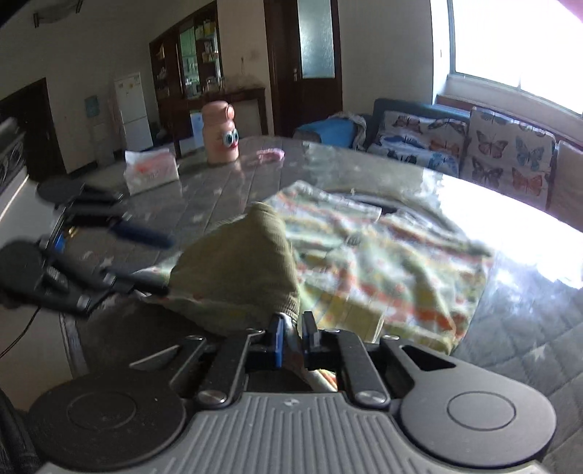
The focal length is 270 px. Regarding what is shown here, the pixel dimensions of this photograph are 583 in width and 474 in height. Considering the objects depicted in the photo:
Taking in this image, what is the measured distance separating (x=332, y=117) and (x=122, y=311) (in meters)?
1.828

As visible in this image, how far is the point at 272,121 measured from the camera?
267.8 cm

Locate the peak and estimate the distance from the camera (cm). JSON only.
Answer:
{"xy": [164, 264], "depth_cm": 30.4}

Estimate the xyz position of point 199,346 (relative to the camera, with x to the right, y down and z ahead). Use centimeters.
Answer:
(-3.0, 3.0, 8.1)

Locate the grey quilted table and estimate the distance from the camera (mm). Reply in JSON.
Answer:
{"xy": [204, 204], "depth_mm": 448}

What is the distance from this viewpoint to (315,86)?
2.342 meters

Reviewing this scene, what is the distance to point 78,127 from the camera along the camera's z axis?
10.219 feet

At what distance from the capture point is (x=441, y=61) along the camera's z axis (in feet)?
4.914

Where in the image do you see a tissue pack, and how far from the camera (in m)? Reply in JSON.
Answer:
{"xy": [149, 171], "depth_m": 0.522}

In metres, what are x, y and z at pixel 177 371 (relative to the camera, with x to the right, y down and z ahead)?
(-0.031, 0.032, 0.065)

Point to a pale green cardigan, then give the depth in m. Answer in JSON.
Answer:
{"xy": [383, 263], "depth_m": 0.294}

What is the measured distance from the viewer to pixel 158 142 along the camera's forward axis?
4.173 meters

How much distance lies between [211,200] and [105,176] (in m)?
3.884

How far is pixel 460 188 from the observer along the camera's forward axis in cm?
46.1

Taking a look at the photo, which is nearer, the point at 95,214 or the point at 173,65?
the point at 95,214

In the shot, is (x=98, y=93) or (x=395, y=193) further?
(x=98, y=93)

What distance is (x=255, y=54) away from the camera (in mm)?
2292

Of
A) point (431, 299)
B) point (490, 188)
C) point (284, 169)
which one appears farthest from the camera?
point (490, 188)

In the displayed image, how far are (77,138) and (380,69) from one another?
4583mm

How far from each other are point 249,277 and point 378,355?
10.1 cm

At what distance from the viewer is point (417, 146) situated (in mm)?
1499
